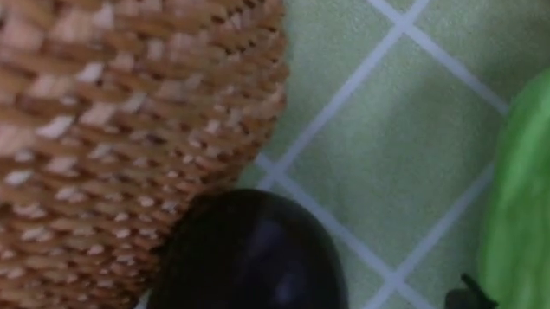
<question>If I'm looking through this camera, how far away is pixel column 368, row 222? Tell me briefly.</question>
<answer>Looking through the camera, pixel column 368, row 222 is about 18.4 centimetres away.</answer>
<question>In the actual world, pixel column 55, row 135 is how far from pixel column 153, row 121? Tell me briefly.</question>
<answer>Measured in 3D, the distance from pixel column 55, row 135 to pixel column 153, row 121 is 2.1 centimetres.</answer>
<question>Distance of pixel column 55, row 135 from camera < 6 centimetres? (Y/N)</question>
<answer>N</answer>
